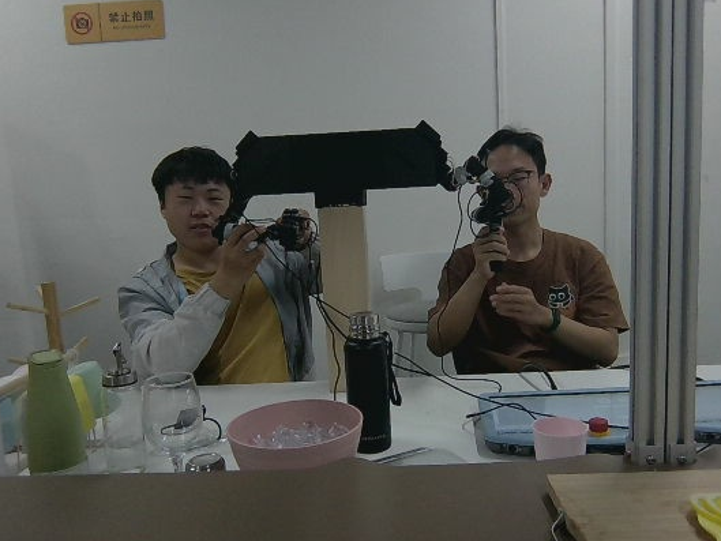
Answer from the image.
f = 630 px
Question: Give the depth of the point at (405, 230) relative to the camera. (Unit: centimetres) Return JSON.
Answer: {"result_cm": 263}

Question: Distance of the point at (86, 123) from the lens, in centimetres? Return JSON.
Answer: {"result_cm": 265}

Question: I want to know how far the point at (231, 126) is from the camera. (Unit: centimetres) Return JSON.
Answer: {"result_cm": 262}

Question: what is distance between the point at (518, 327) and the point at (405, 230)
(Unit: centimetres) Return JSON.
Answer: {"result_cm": 103}

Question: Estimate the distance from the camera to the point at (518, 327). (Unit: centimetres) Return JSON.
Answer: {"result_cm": 168}

